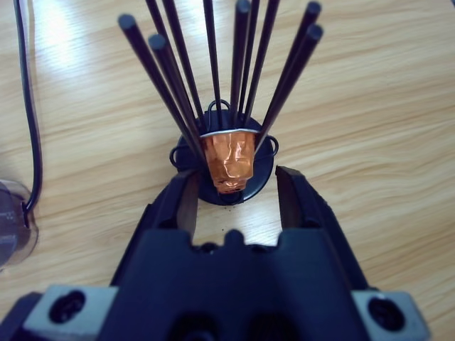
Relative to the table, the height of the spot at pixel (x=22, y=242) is 0.017 m.
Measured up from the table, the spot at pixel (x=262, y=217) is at 0.000 m.
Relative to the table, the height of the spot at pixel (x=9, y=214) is 0.024 m.
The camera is 0.237 m above the table.
